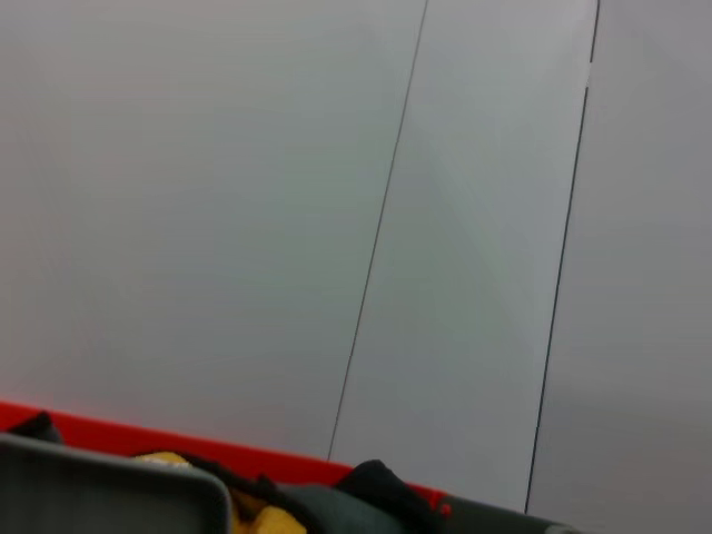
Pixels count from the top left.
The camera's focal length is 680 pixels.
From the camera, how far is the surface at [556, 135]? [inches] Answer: ~40.3 in
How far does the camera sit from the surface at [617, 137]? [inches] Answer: ~41.6 in
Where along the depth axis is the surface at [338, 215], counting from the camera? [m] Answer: ~0.644 m
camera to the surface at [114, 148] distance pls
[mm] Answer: ~474 mm
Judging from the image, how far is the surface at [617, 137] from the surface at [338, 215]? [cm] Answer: ~61.3 cm
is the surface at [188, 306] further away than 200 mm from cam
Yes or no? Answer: Yes
